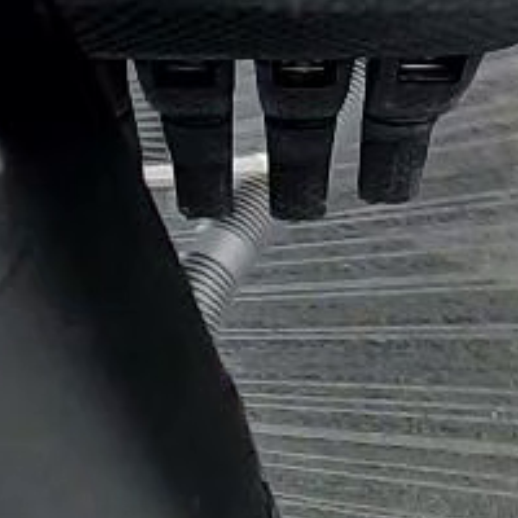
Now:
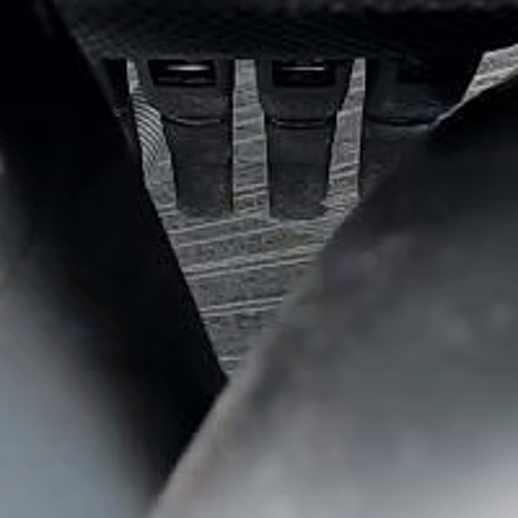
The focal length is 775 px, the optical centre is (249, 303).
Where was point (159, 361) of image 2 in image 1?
on the gripper
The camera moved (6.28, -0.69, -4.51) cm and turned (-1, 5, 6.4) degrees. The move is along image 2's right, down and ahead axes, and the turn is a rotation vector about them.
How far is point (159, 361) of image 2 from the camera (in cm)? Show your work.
Match in image 1: it moves with the camera, so can't triangulate
Depth ≈ 6.8 cm
